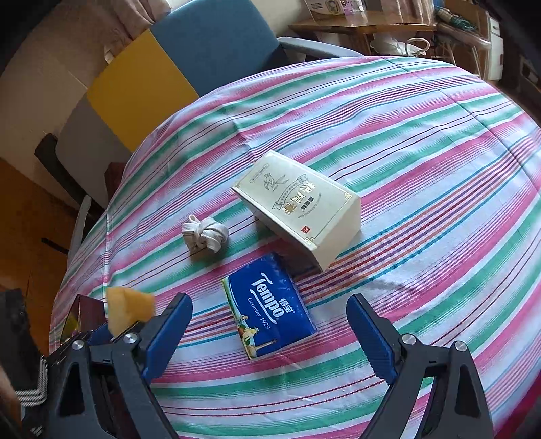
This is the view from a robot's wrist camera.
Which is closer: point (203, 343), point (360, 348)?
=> point (360, 348)
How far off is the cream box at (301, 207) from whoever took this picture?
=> approximately 14.0cm
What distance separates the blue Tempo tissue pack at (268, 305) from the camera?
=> approximately 14.4cm
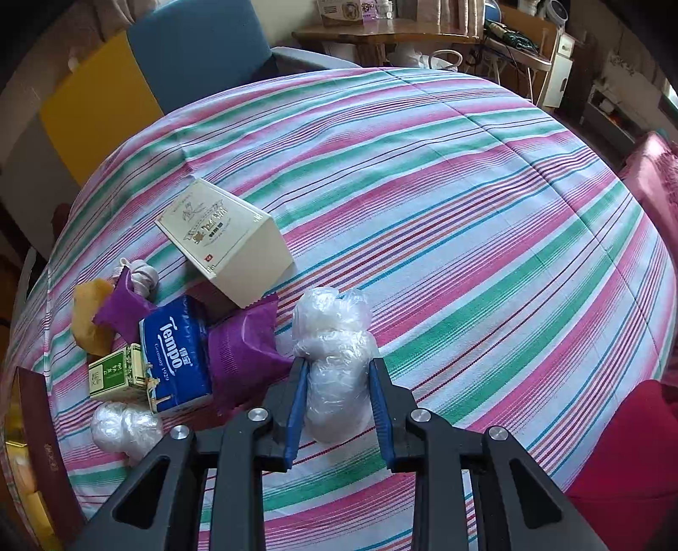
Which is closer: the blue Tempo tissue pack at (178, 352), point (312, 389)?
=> point (312, 389)
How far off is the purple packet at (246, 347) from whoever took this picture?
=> approximately 12.5cm
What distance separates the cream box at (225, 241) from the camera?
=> approximately 13.9cm
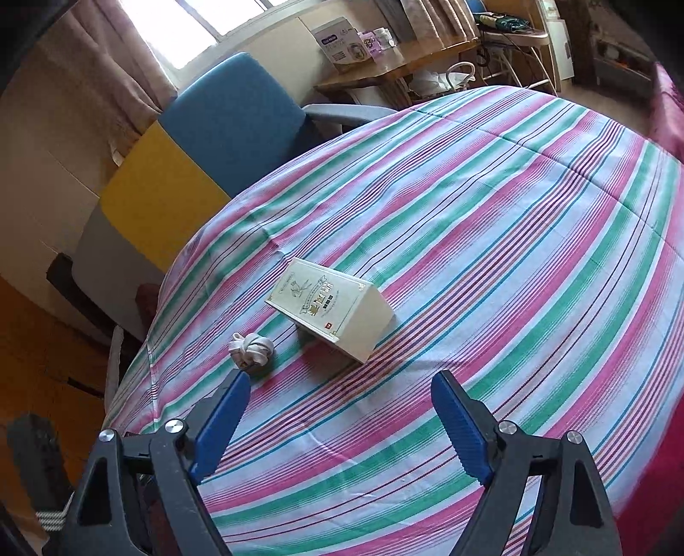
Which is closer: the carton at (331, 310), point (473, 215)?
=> the carton at (331, 310)
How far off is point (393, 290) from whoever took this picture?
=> approximately 23.3cm
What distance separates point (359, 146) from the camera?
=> approximately 36.8cm
